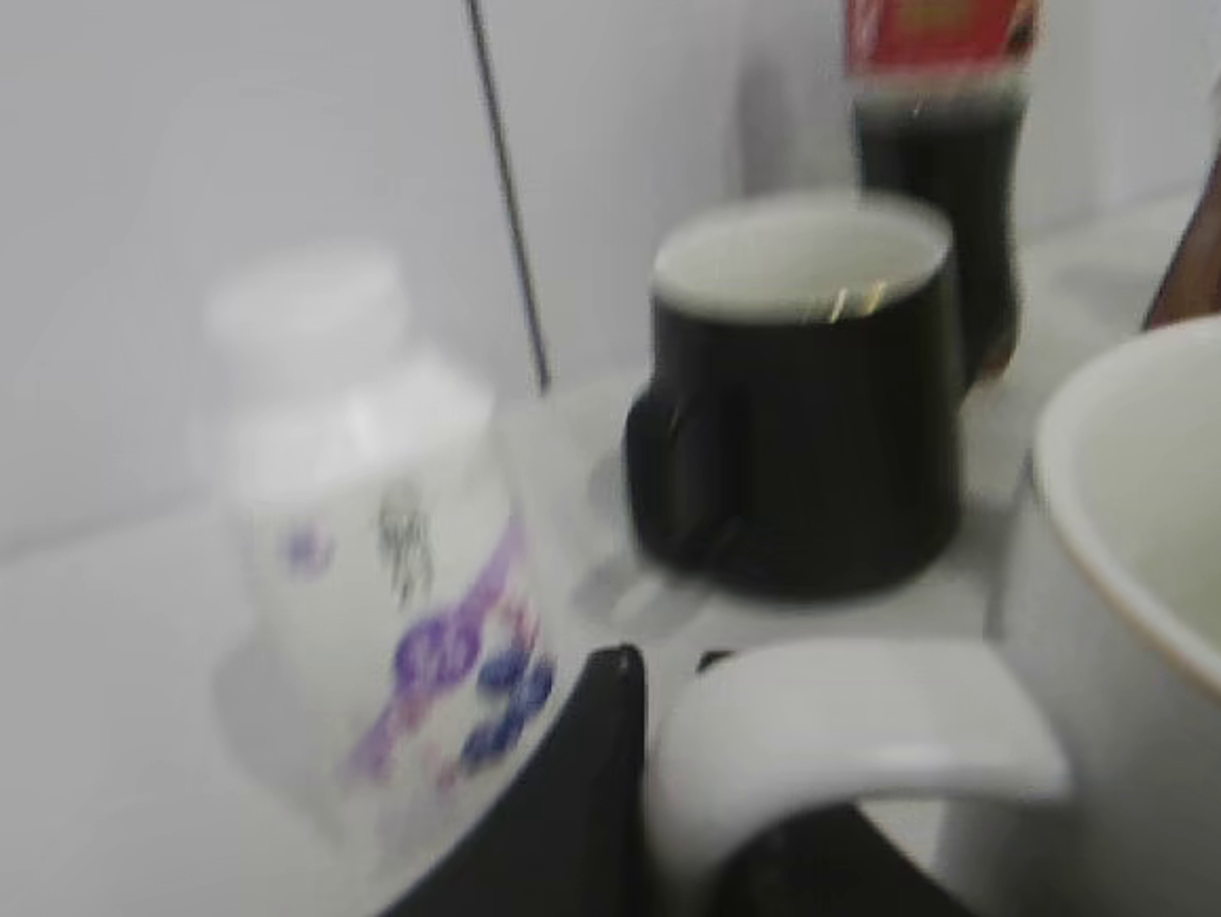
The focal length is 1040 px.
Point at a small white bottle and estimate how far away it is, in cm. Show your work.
Position in the image: (364, 487)
Endpoints: (254, 585), (513, 509)
Size in the image = √((513 - 254)² + (585 - 509)²) = 270 px
True size ≈ 5.1 cm
Depth = focal length · true size / size in the image = 1040 · 5.1 / 270 = 19.6 cm
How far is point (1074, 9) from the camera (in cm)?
44.7
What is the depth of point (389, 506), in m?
0.20
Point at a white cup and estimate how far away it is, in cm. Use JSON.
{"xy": [1120, 746], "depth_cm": 7.0}
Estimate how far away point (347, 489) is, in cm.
19.2
